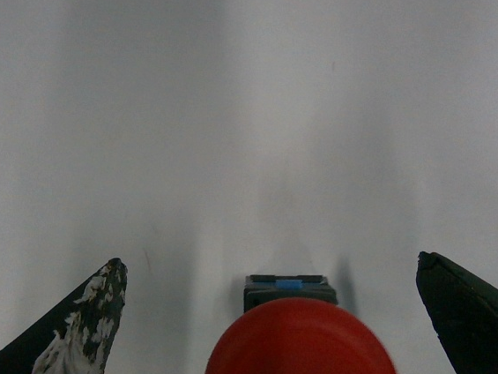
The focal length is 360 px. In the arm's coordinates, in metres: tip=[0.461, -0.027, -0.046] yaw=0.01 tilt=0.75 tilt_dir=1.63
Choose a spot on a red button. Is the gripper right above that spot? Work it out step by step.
Red button: pixel (301, 344)
Where the gripper would land: (272, 269)
Offset right in the picture: about 0.005 m
Offset up in the picture: about -0.016 m
Picture right, in the arm's axes = (cos(yaw), sin(yaw)) = (cos(0.01), sin(0.01)) = (1.000, 0.010)
Picture up, in the arm's axes = (-sin(yaw), cos(yaw)) = (-0.010, 1.000)
Move = offset right * picture right + offset up * picture up = 0.005 * (1.000, 0.010) + (-0.016) * (-0.010, 1.000) = (0.005, -0.016) m
Goal = tip + move = (0.461, -0.027) + (0.005, -0.016) = (0.466, -0.043) m
Length of the move = sqrt(0.005^2 + (-0.016)^2) = 0.017 m
Lined up (within 0.02 m)? 0.017 < 0.02, so yes
